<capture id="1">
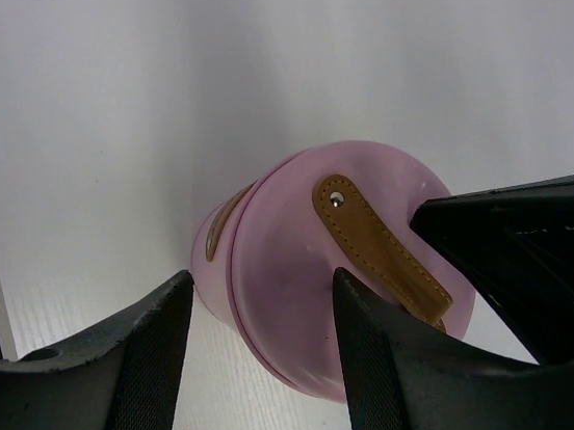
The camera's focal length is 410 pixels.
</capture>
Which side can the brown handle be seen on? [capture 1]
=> Right.
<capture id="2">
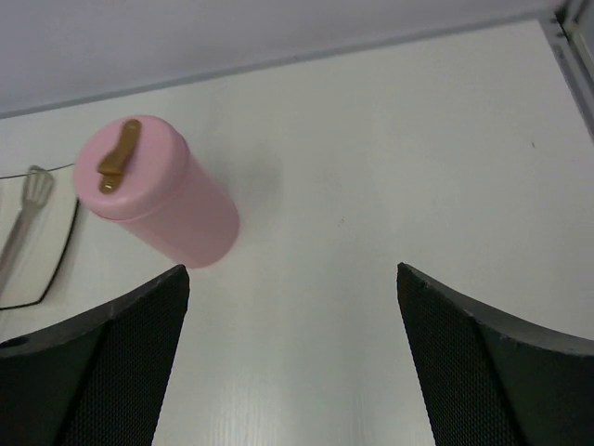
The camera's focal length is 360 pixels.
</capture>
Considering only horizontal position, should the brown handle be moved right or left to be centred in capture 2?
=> Right.
